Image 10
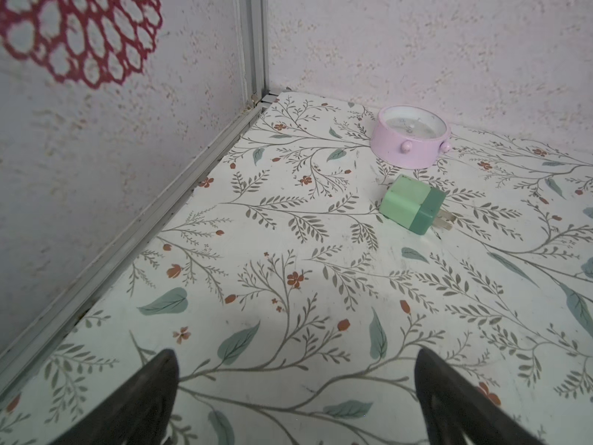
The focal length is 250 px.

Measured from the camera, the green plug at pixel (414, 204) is 212 mm away.
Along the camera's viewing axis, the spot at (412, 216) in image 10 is 214 mm out.
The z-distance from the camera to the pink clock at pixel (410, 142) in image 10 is 265 mm.
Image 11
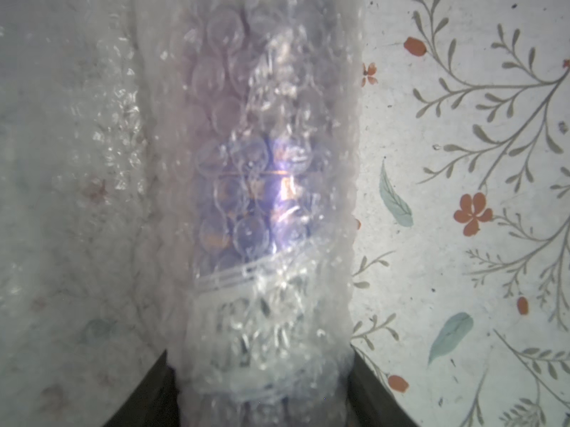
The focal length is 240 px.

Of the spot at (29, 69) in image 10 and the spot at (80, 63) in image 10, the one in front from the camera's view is the spot at (29, 69) in image 10.
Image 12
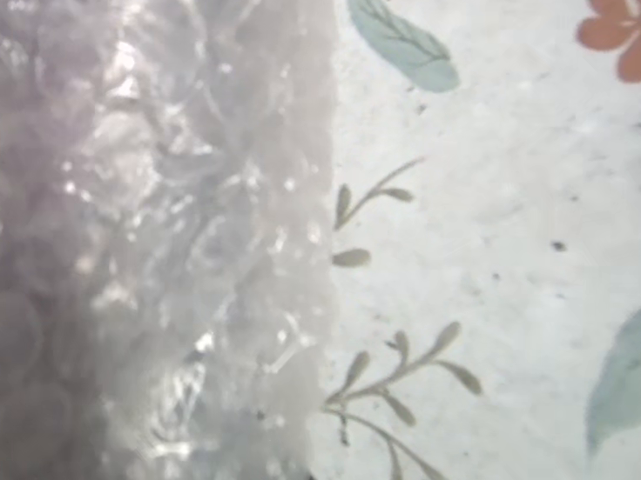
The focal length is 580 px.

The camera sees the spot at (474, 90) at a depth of 119 mm.
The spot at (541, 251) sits 124 mm from the camera.
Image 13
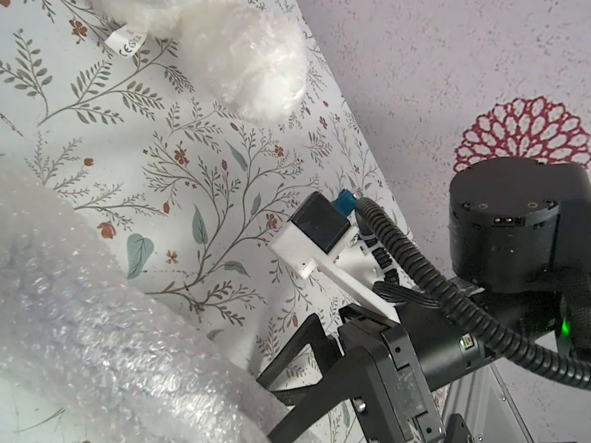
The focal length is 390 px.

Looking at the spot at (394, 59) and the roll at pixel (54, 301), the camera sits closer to the roll at pixel (54, 301).
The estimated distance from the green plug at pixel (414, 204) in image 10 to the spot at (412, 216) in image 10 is 10 mm.
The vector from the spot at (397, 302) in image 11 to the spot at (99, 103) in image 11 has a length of 158 mm.
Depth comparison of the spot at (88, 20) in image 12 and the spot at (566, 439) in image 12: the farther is the spot at (566, 439) in image 12.
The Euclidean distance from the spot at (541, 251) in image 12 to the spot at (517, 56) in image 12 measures 32 mm.
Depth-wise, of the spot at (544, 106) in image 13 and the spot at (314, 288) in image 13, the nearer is the spot at (314, 288) in image 13.
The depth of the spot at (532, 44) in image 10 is 301 mm.
